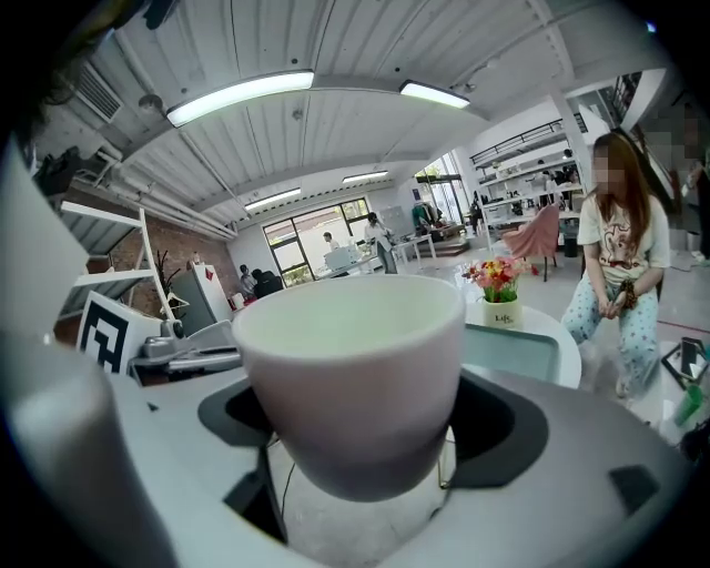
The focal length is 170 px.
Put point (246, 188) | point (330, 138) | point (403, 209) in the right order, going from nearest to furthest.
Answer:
point (330, 138) < point (246, 188) < point (403, 209)

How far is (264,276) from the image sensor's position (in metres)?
2.556

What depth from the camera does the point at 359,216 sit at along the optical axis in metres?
4.697

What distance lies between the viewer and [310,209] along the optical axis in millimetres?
4356

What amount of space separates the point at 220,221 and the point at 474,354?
5046mm

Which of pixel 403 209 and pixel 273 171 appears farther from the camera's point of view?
pixel 403 209

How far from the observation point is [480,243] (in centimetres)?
337.1

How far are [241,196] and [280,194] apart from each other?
2.759 feet

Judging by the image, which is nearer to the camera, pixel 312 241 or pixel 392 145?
pixel 392 145

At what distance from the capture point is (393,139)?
8.891 ft

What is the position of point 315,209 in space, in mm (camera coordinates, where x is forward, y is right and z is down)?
(4397, -1212, -2057)

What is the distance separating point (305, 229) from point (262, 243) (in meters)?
1.269

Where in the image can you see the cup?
[350,356]

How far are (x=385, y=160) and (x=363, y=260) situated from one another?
106.02 inches

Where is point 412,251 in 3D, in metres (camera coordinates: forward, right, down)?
(4.711, 1.554, -0.907)

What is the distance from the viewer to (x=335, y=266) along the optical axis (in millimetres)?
2198

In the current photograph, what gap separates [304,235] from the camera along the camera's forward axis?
14.508 ft

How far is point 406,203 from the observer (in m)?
4.945
